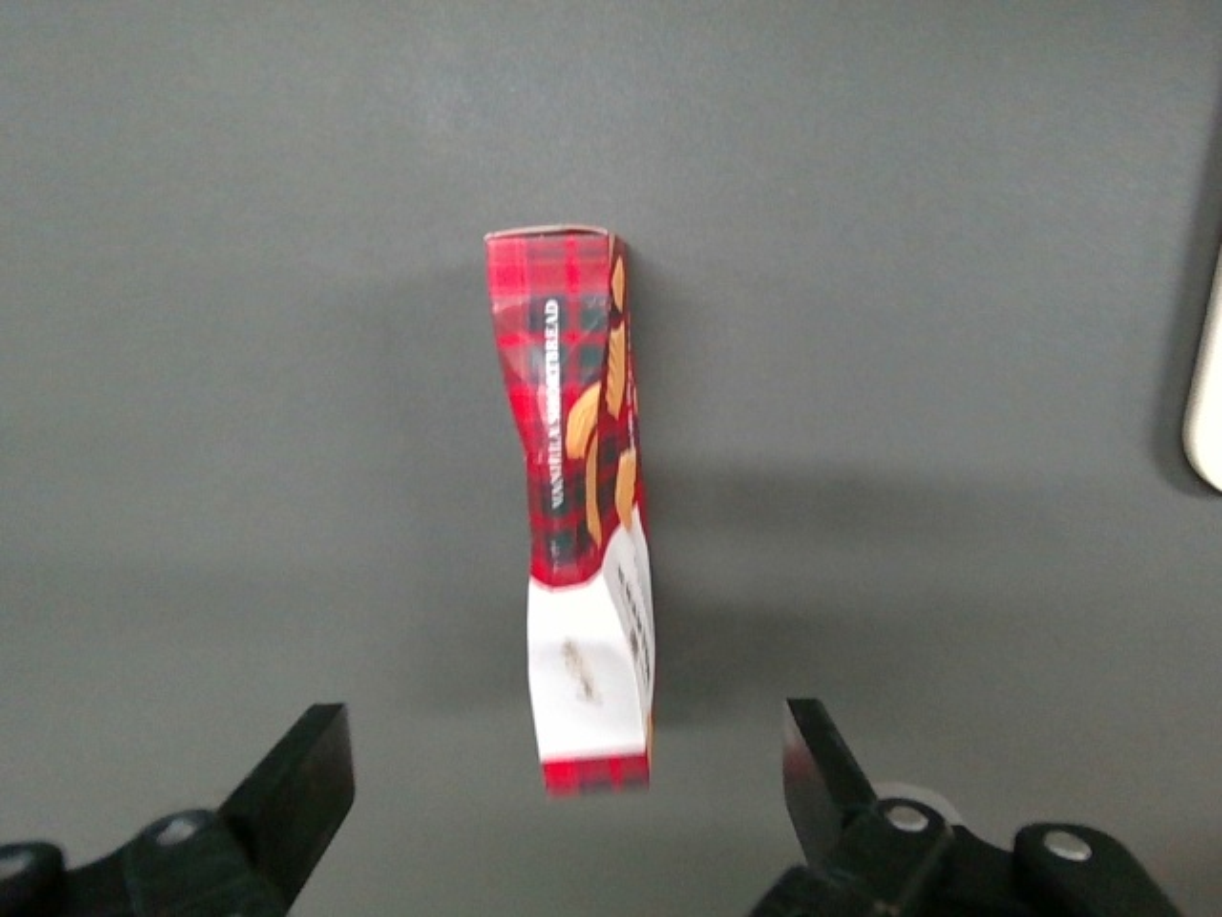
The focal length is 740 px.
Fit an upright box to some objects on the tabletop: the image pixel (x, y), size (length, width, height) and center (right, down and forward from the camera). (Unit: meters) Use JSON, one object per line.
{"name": "red shortbread box", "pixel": [558, 293], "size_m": [0.202, 0.045, 0.107], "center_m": [-0.010, 0.014, 0.307]}

